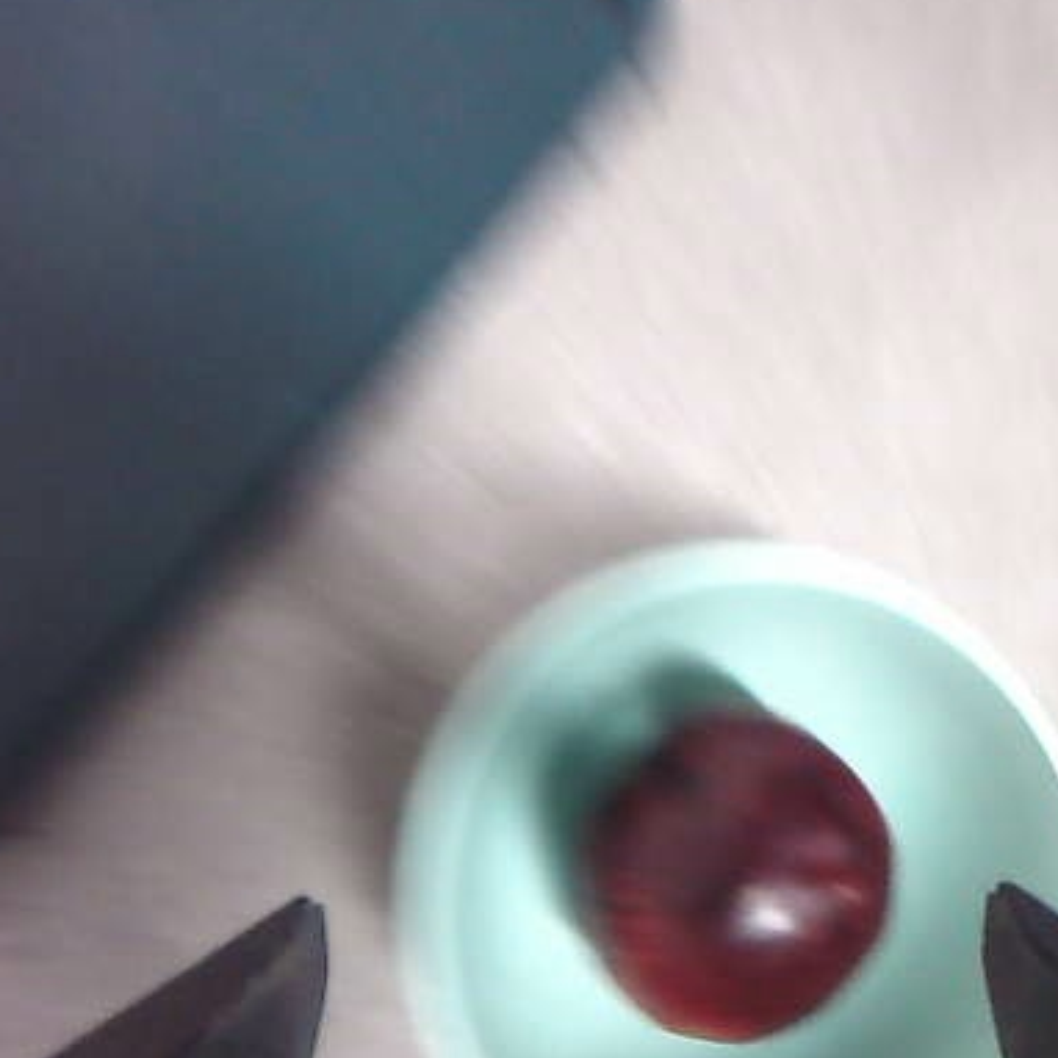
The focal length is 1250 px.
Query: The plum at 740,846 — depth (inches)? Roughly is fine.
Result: approx. 8 inches
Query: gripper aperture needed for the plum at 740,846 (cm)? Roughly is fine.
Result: approx. 5 centimeters
